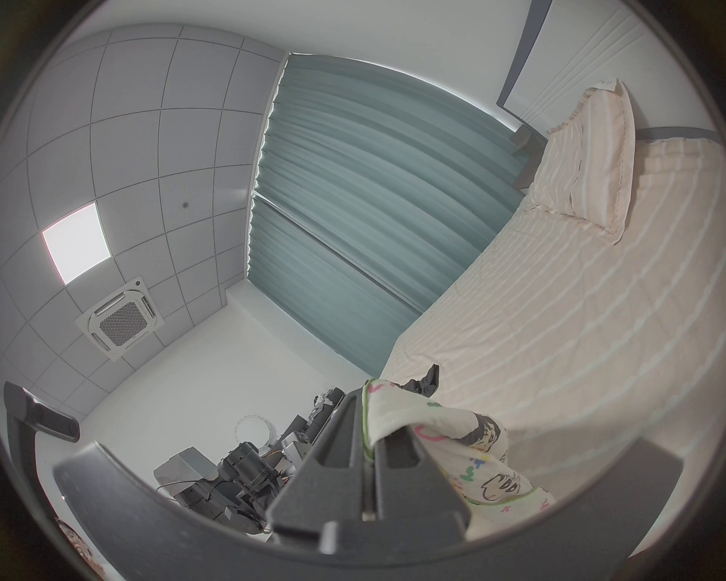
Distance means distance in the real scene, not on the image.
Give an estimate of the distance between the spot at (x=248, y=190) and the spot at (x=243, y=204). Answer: About 0.20 m
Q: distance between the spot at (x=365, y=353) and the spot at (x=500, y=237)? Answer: About 2.26 m
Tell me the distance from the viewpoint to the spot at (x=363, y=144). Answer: About 1.41 m
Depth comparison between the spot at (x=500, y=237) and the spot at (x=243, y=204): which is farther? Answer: The spot at (x=243, y=204)
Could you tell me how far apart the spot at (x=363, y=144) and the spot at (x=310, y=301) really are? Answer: About 2.02 m
